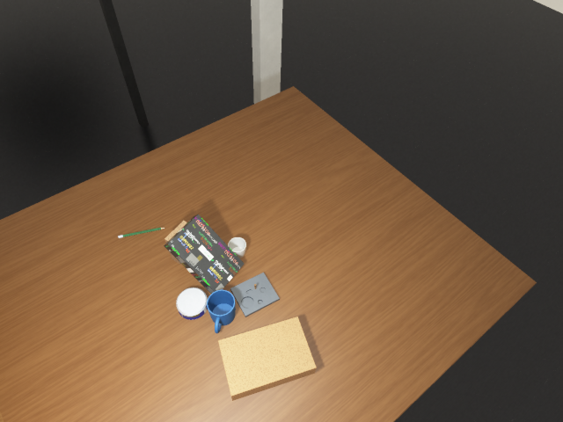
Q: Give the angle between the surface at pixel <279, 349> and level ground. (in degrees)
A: 0
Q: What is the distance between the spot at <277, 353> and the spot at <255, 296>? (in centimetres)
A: 19.0
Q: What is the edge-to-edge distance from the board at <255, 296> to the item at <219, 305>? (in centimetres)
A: 1.5
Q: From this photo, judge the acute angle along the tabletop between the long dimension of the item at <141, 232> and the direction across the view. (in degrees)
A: 15
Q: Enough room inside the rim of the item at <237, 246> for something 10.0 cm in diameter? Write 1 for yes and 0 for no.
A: 0
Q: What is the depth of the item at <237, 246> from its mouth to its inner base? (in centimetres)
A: 4.4
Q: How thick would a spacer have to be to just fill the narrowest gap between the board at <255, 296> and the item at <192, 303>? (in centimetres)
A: 7.1
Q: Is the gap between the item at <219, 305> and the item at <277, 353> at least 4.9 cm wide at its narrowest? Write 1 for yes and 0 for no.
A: 0
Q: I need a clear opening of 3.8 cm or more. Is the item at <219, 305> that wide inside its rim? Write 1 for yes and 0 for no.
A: 1
